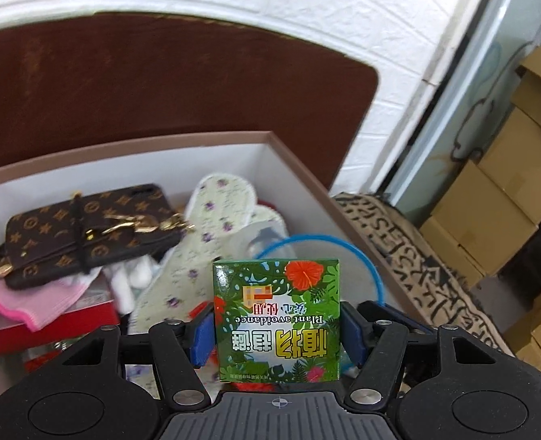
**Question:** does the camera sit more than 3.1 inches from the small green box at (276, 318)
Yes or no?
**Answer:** Yes.

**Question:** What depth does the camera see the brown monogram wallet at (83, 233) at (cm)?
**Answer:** 18.1

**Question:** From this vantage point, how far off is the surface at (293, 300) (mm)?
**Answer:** 127

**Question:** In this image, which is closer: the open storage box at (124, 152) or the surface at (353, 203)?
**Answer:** open storage box at (124, 152)

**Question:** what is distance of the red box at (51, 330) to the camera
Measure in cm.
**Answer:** 13.9

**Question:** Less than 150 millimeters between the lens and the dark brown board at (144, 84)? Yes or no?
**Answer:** No.

